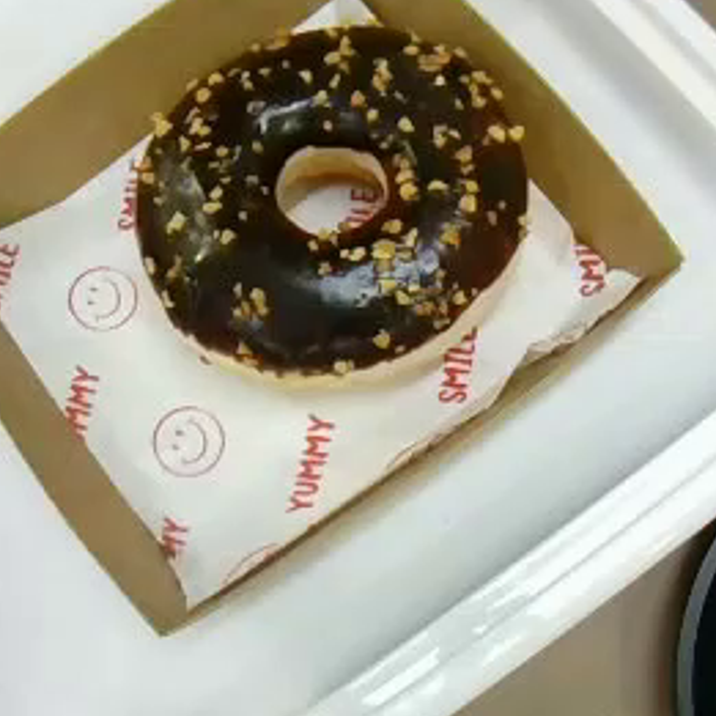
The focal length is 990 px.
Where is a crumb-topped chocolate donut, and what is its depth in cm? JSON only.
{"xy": [368, 100], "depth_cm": 21.7}
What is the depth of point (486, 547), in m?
0.228
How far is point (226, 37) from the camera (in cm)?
24.4
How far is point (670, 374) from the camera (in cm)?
22.2
